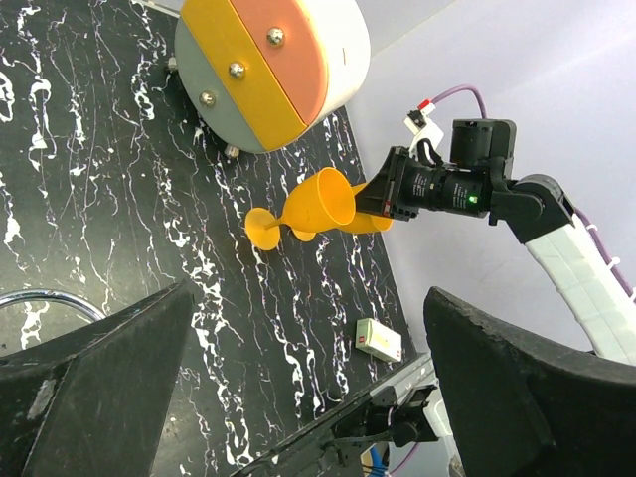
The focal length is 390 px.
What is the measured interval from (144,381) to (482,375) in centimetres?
8.9

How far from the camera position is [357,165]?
0.94 m

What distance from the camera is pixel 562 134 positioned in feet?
2.39

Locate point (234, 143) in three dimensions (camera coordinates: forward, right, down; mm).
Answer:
(597, -117, -150)

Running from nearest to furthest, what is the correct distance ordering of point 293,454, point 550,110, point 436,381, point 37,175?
point 37,175, point 293,454, point 550,110, point 436,381

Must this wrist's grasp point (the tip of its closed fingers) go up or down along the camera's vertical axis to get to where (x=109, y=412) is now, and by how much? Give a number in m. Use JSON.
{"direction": "down", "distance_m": 0.021}

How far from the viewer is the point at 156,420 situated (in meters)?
0.12

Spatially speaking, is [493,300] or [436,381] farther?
[436,381]

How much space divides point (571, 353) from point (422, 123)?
0.50m

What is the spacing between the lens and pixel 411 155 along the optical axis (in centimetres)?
52.7

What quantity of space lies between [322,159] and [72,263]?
0.54m

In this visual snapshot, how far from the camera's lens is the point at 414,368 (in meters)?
0.88

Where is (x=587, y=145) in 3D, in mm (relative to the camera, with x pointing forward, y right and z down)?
(703, 506, -175)

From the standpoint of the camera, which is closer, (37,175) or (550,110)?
(37,175)

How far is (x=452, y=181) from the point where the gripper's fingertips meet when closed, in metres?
0.39

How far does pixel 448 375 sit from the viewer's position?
12.0 centimetres

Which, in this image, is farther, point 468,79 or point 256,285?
point 468,79

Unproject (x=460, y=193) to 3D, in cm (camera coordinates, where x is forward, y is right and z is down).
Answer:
(48.1, 18.5, -5.9)

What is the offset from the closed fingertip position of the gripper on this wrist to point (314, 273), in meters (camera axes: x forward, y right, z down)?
(0.572, 0.009, 0.041)

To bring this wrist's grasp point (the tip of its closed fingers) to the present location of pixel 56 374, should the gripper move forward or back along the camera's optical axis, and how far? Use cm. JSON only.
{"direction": "back", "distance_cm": 8.0}

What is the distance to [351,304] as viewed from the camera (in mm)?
776

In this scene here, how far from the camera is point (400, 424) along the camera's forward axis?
0.63 meters

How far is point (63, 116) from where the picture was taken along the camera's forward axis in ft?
1.53

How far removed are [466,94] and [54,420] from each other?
3.043ft

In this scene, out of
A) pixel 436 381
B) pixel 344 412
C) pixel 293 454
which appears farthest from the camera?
pixel 436 381

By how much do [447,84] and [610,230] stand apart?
0.44 m

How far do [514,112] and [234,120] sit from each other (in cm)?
57.0
